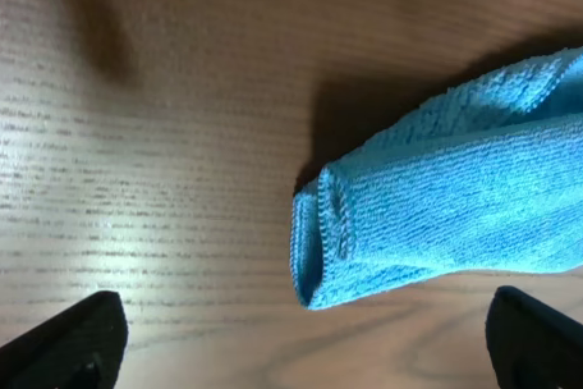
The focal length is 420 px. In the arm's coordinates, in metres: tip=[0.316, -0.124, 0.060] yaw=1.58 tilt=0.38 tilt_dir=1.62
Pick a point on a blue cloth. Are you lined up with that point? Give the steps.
Blue cloth: pixel (535, 174)
Spot straight below the gripper: (226, 175)
Gap right in the image ≈ 0.108 m
Gap up in the image ≈ 0.001 m
Image right, in the arm's axes = (cos(yaw), sin(yaw)) = (cos(1.58), sin(1.58)) = (-0.009, 1.000)
Image up, in the arm's axes = (-sin(yaw), cos(yaw)) = (-1.000, -0.009)
Move = gap right * image right + gap up * image up = 0.108 * (-0.009, 1.000) + 0.001 * (-1.000, -0.009) = (-0.002, 0.108) m
Goal = tip + move = (0.316, -0.124) + (-0.002, 0.108) = (0.314, -0.016) m
Distance to move = sqrt((-0.002)^2 + 0.108^2) = 0.108 m
Lined up (within 0.02 m)? 0.108 >= 0.02, so no
